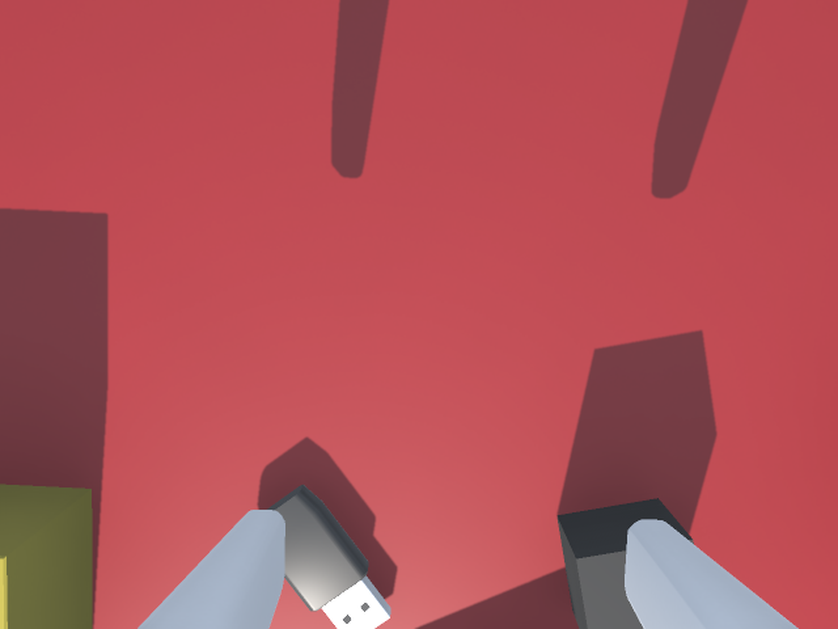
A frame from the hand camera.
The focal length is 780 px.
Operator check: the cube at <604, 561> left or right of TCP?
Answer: right
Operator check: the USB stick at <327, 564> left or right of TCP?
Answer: left
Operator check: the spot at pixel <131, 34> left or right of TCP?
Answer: left
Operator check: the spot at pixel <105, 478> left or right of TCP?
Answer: left
